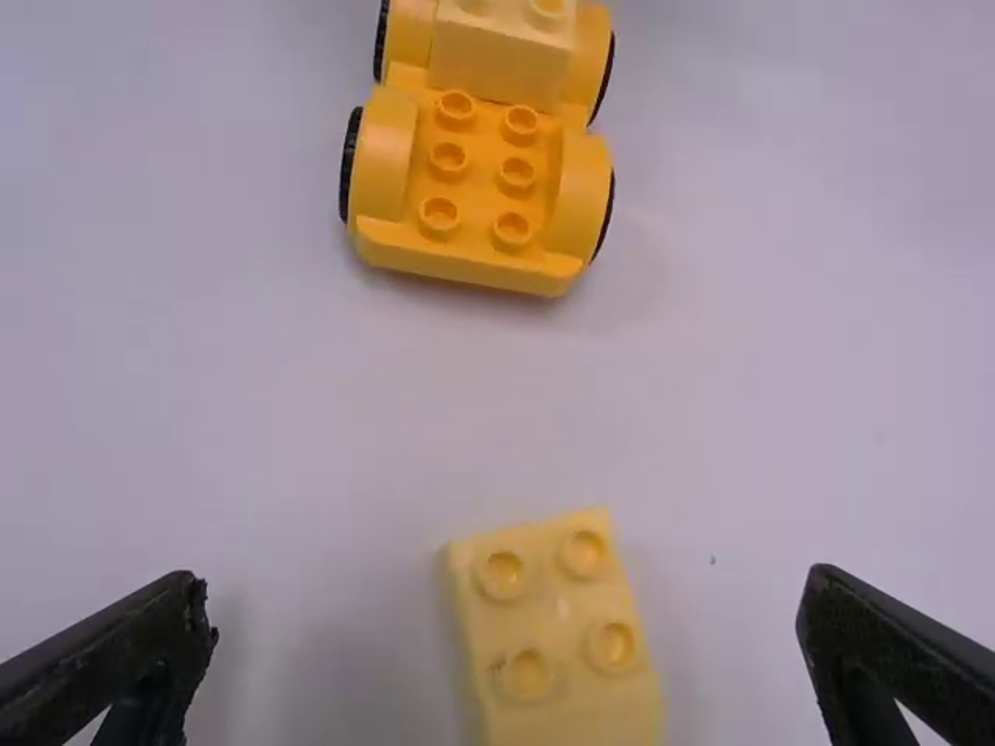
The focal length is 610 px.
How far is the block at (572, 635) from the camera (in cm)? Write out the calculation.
Physical size ≈ 3.3 cm
Endpoints: (464, 656), (641, 623)
Apparent size = √((641 − 464)² + (656 − 623)²) = 180 px
Distance from the camera = focal length × physical size / apparent size = 610 × 3.3 / 180 = 11.2 cm
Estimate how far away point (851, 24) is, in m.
0.237
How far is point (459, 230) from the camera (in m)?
0.134
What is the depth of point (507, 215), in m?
0.134
